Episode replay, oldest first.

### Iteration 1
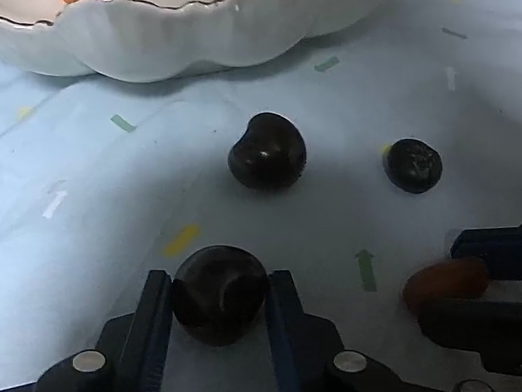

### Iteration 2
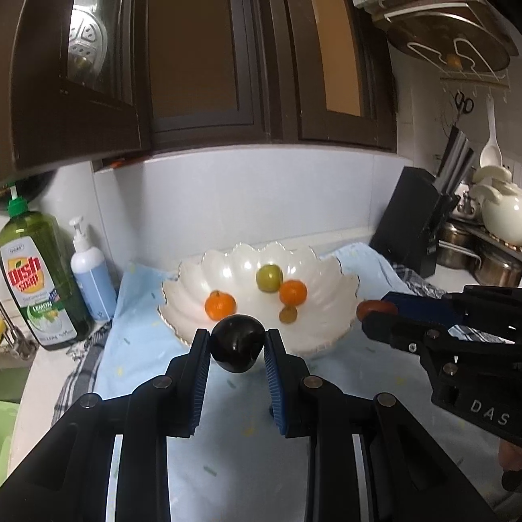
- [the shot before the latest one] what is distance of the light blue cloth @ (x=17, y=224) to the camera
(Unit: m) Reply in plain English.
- Along the camera's viewing axis, the light blue cloth @ (x=17, y=224) is 0.157 meters out.
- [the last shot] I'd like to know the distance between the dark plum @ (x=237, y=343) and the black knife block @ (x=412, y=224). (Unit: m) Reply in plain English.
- The straight-line distance between the dark plum @ (x=237, y=343) and the black knife block @ (x=412, y=224) is 0.490 meters.
